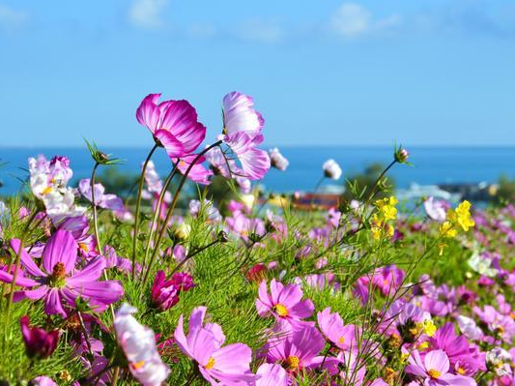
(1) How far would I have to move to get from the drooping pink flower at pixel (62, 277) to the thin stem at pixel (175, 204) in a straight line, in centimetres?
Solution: 8cm
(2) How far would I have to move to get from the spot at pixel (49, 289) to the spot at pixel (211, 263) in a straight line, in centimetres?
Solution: 17cm
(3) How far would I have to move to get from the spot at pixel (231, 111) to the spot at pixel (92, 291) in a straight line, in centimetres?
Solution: 15cm
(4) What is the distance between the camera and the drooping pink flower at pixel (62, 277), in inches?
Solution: 26in
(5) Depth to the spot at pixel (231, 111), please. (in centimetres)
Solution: 71cm
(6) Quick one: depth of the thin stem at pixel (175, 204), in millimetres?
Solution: 687mm
